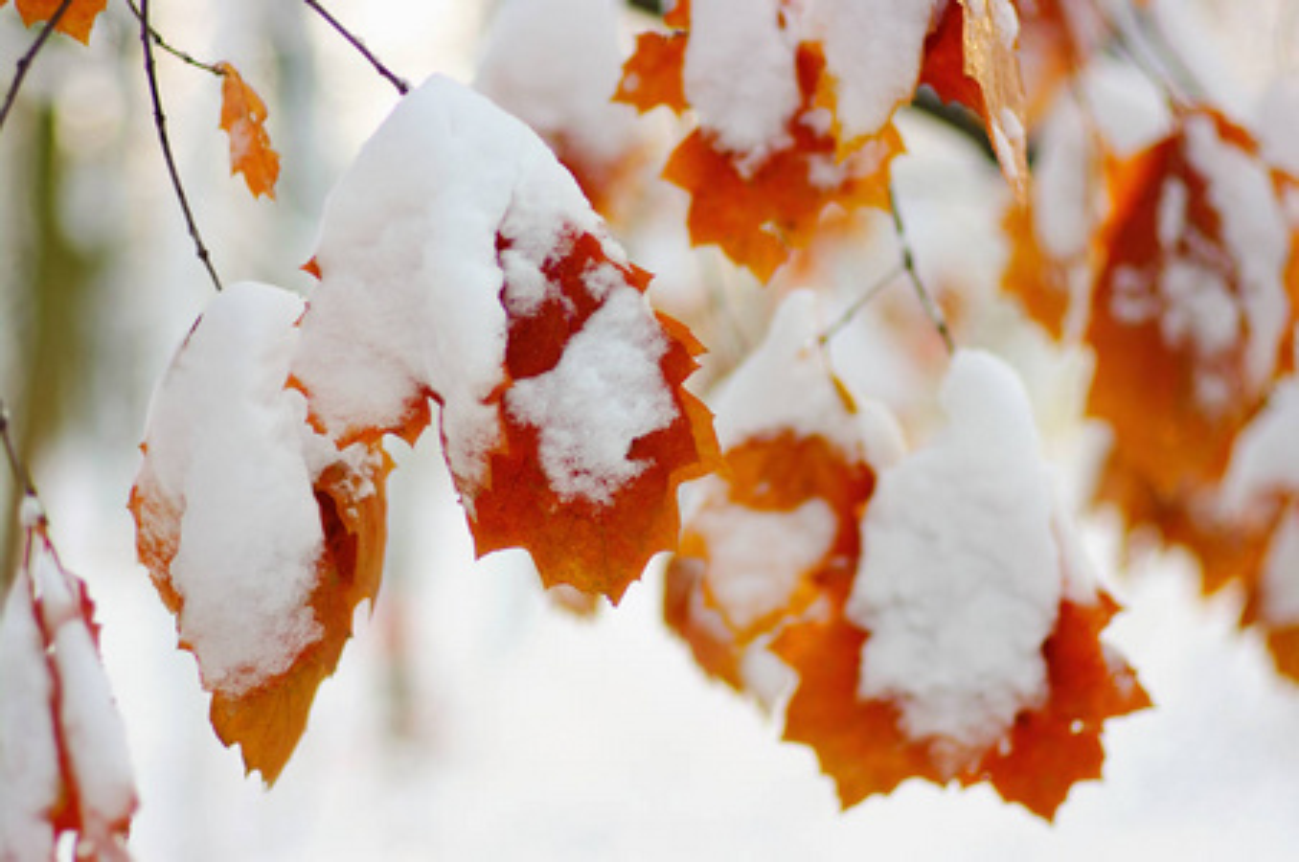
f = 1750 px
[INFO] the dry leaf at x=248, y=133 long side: 2.8 centimetres
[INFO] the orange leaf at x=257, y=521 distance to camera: 31.6 centimetres
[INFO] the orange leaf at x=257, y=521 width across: 4.5 centimetres
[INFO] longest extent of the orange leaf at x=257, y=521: 9.0 centimetres
